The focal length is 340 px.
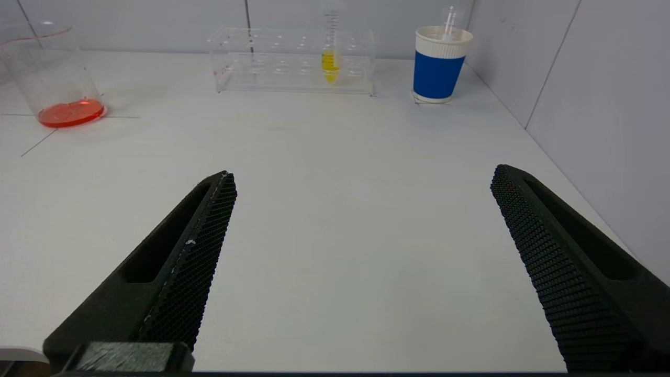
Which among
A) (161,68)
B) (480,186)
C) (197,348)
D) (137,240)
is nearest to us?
(197,348)

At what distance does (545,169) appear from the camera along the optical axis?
378 mm

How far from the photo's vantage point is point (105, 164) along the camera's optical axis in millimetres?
359

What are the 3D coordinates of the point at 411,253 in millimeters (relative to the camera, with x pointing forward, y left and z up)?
(275, -59, -49)

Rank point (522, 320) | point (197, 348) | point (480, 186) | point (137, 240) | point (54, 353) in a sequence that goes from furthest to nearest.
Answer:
point (480, 186) → point (137, 240) → point (522, 320) → point (197, 348) → point (54, 353)

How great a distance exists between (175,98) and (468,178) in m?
0.412

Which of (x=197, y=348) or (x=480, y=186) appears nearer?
(x=197, y=348)

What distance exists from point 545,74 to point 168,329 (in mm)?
472

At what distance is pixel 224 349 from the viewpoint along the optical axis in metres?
0.211

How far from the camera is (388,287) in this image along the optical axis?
0.818 ft

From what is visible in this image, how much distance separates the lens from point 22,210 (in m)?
0.301

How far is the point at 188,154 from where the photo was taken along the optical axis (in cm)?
37.7

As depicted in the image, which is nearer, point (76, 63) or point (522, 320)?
point (522, 320)

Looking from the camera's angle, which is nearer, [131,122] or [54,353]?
[54,353]

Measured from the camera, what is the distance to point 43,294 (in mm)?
237

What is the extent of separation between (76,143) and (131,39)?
0.351m

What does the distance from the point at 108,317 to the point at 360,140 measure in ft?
1.196

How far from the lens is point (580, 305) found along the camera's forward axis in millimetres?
77

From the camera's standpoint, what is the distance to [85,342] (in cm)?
6.2

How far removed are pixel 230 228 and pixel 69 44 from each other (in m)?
0.303

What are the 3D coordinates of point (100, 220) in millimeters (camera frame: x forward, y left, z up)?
(294, 206, -24)

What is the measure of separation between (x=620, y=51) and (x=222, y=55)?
19.45 inches

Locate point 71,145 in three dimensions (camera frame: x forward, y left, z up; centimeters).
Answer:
(38.6, 30.3, 5.4)
